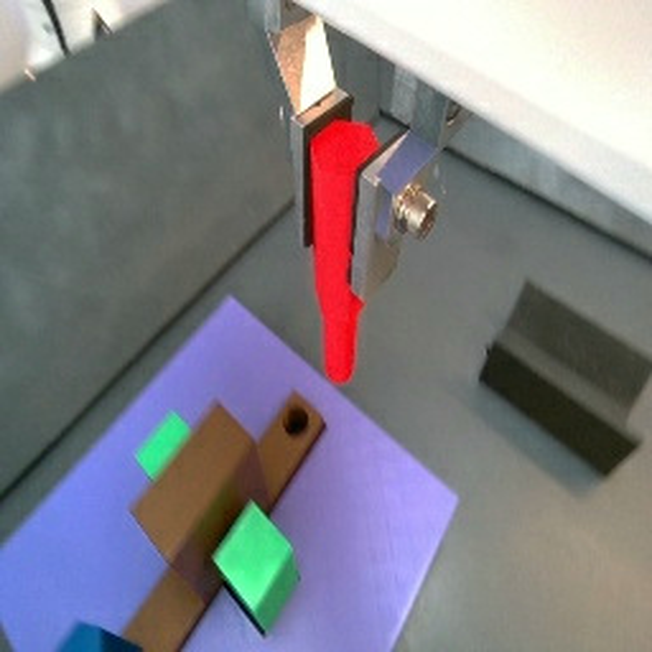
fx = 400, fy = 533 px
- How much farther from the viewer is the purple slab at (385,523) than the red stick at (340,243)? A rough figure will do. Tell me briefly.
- The purple slab at (385,523) is 5 inches farther back.
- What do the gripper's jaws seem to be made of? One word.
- Metal
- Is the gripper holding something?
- Yes, the gripper is holding a red object.
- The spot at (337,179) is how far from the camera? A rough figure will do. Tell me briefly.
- The camera is 5 inches from the spot at (337,179).
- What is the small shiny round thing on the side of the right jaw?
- It is the head of a screw.
